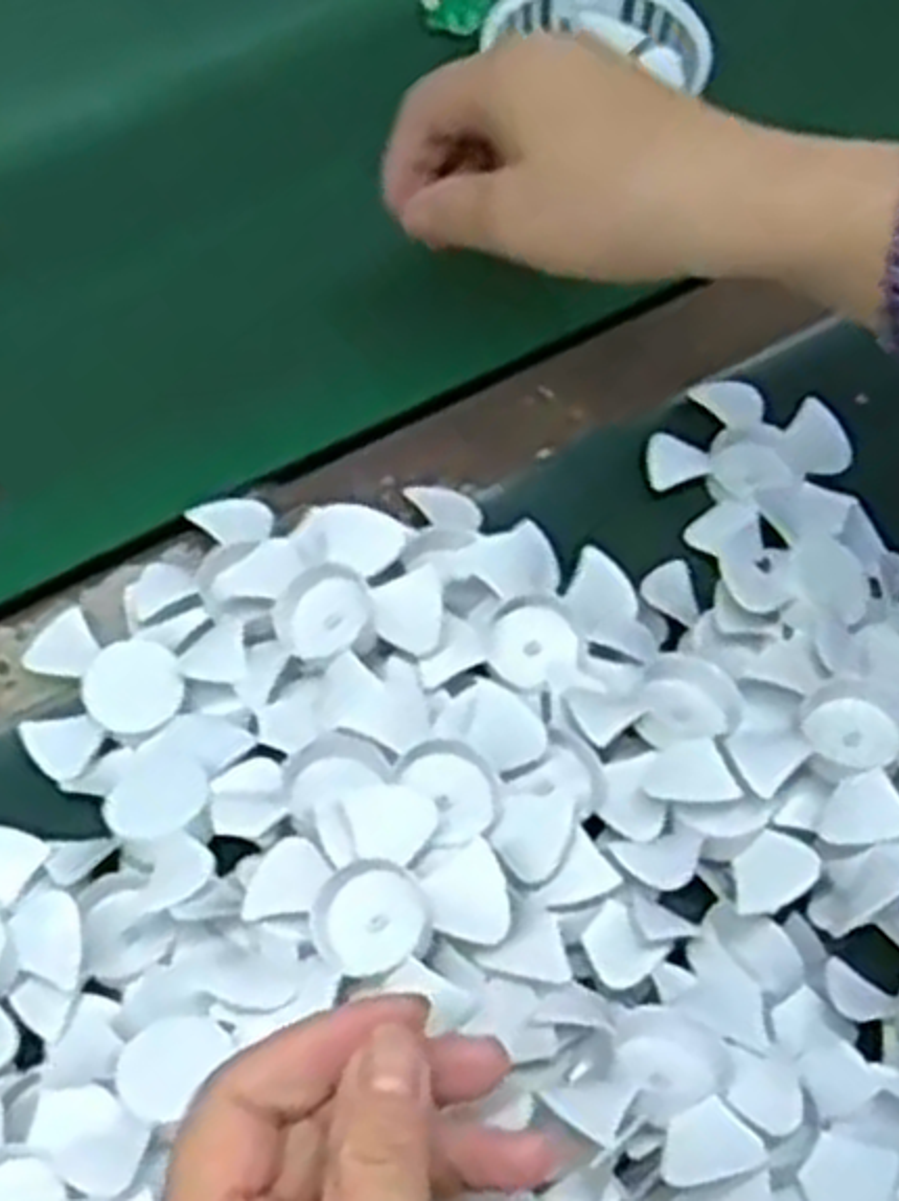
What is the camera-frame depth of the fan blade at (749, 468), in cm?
51.4
